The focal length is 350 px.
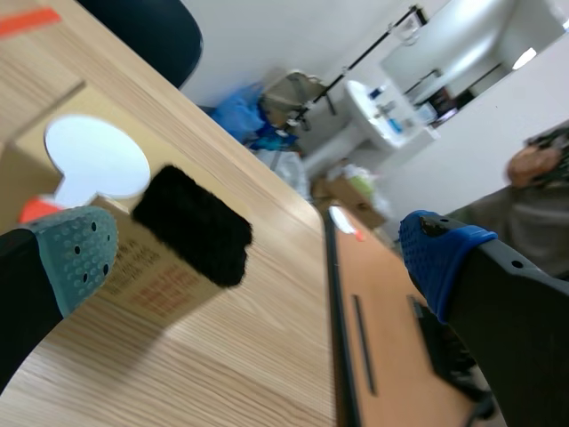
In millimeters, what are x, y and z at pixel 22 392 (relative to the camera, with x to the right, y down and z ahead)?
(-182, 123, 233)

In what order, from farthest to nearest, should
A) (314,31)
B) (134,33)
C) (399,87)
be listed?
(399,87)
(314,31)
(134,33)

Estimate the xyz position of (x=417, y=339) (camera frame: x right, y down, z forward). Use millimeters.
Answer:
(262, 263, 710)

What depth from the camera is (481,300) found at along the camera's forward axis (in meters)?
0.08

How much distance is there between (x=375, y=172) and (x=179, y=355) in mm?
2262

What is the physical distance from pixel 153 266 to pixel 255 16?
1.60 meters

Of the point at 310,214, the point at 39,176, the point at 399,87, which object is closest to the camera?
the point at 39,176

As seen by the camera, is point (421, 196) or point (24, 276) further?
point (421, 196)

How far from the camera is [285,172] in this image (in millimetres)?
2094

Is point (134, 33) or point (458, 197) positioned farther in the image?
point (458, 197)

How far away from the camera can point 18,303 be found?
2.85 inches

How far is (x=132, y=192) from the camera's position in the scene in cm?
24.7

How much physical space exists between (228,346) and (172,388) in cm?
7.8

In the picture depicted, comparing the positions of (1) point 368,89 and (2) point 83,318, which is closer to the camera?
(2) point 83,318

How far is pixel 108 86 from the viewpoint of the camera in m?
0.46

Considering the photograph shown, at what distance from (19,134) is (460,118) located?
2.40 metres

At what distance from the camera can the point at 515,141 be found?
207.1 cm

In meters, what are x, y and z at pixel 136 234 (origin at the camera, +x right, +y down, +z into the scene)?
(-0.109, 0.016, 0.245)

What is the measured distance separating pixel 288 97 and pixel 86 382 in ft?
7.34

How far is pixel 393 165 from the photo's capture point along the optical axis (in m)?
2.40

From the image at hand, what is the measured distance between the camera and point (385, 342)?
0.61 m

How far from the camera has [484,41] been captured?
2.44 m

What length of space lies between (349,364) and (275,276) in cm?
16.5
